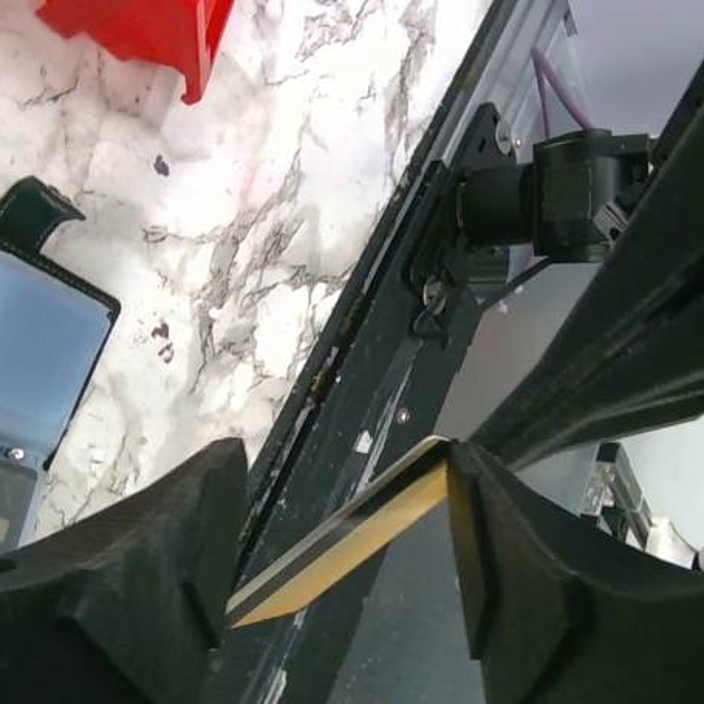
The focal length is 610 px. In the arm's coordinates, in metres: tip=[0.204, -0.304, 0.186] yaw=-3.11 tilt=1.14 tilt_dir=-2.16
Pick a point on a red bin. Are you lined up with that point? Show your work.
Red bin: pixel (177, 34)
Spot straight below the gripper: (52, 414)
Error right in the picture ~ 0.032 m
Error up in the picture ~ 0.153 m
Picture right, in the arm's axes = (cos(yaw), sin(yaw)) = (cos(-3.11), sin(-3.11)) = (-1.000, -0.032)
Picture up, in the arm's axes = (-sin(yaw), cos(yaw)) = (0.032, -1.000)
Move = error right * picture right + error up * picture up = 0.032 * (-1.000, -0.032) + 0.153 * (0.032, -1.000) = (-0.027, -0.154) m
Target = tip + move = (0.204, -0.304) + (-0.027, -0.154) = (0.177, -0.458) m
Distance to move = sqrt((-0.027)**2 + (-0.154)**2) = 0.156 m
Lined up (within 0.02 m)? 0.156 >= 0.02, so no
